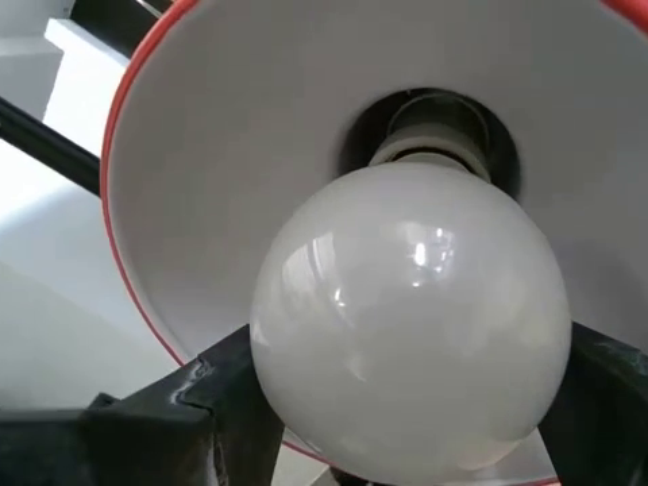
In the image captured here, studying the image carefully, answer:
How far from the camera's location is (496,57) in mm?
89

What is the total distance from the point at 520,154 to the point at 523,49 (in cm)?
2.7

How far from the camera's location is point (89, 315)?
2.598 metres

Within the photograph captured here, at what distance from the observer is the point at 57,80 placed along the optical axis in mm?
3292

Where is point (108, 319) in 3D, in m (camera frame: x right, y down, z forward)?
(-1.225, 0.438, 2.622)

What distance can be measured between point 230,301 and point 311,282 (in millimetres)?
75

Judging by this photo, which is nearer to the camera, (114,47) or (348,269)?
(348,269)

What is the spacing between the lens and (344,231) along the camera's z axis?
7.4cm

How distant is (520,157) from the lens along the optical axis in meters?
0.104

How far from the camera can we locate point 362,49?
9.7cm

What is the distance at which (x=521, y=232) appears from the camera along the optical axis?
0.242 ft

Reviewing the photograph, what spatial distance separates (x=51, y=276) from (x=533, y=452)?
2.968m

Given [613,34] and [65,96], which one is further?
[65,96]

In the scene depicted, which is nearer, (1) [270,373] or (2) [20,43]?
(1) [270,373]

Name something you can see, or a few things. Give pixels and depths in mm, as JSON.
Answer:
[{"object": "white lightbulb", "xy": [413, 324], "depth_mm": 67}, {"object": "socket", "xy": [435, 128], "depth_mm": 100}]

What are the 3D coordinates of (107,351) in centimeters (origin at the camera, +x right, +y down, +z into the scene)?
(-121.5, 61.5, 258.3)

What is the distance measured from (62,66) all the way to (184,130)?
12.421ft

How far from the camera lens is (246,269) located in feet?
0.455
